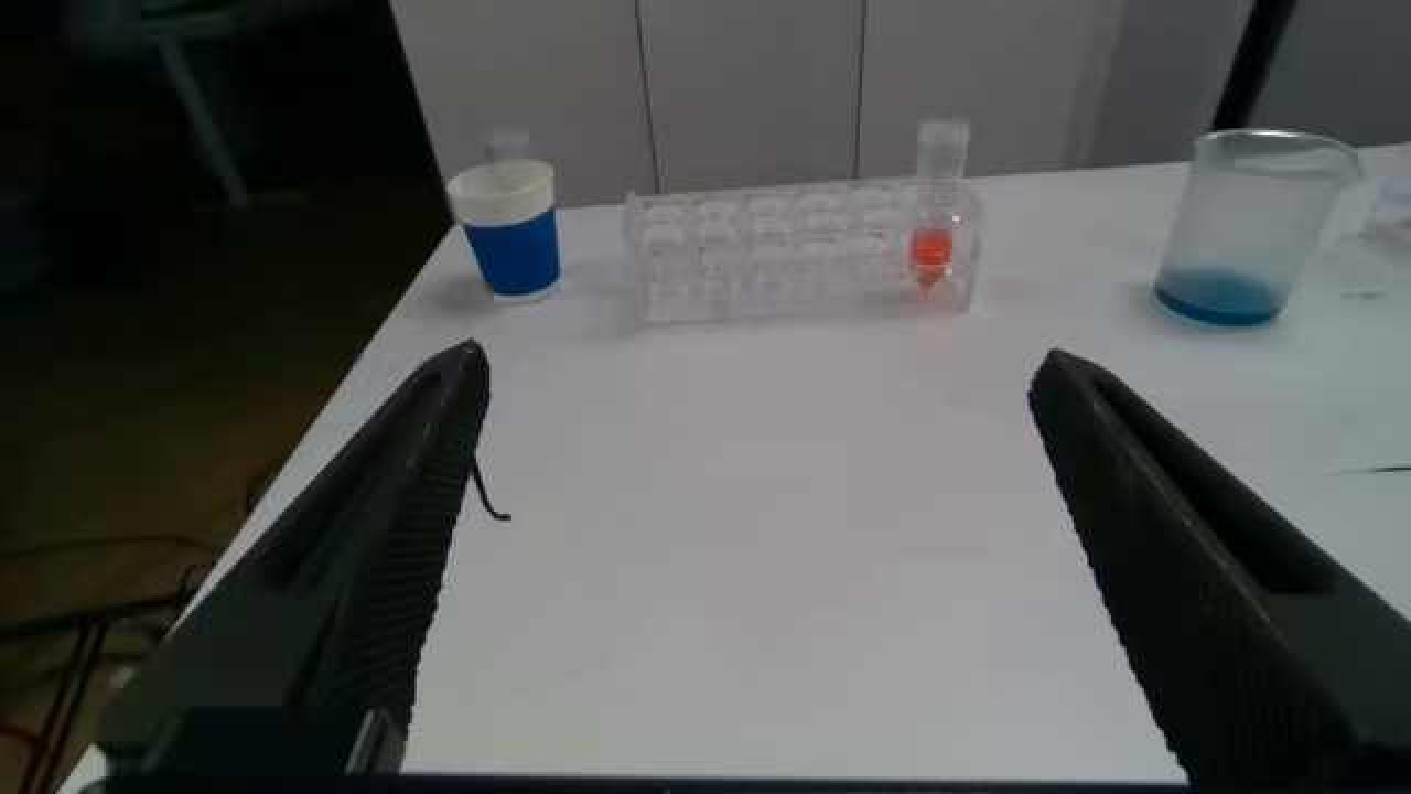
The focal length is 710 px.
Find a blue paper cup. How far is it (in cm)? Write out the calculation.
Pixel: (501, 195)
Opposite edges: (498, 164), (508, 301)
Apparent span = √((508 − 498)² + (301 − 164)²) = 137 px
Physical span ≈ 10.5 cm
Distance from the camera = focal length × physical span / apparent span = 710 × 10.5 / 137 = 54.4 cm
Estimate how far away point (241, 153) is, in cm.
318.0
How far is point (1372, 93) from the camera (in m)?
1.422
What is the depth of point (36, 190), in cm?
253.4
